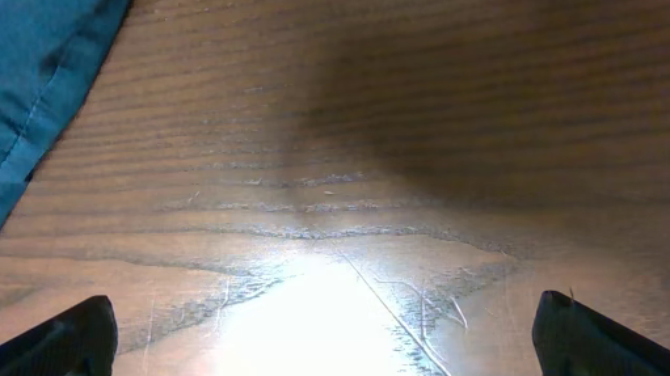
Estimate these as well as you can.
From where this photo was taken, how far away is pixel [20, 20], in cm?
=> 16.8 cm
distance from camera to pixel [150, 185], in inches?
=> 6.6 in
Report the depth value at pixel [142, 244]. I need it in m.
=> 0.170 m
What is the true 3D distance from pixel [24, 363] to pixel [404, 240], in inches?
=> 4.5 in
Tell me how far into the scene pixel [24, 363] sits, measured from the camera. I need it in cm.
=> 6.7 cm
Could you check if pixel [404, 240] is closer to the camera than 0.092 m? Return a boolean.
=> false
